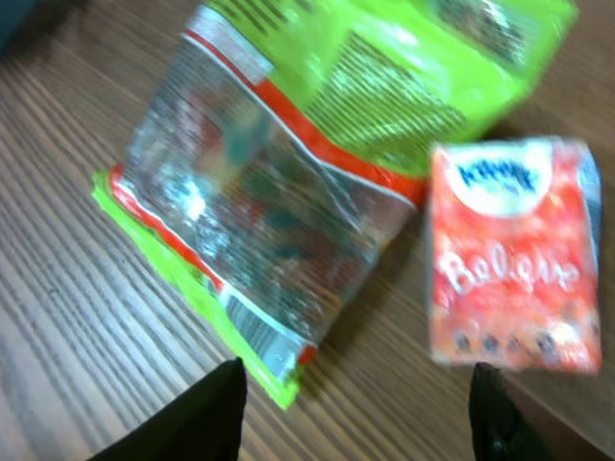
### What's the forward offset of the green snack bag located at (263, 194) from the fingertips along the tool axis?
8 centimetres

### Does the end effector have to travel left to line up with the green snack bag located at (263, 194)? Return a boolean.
true

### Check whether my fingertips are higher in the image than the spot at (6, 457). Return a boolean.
true

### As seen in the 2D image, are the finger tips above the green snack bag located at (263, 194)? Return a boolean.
false

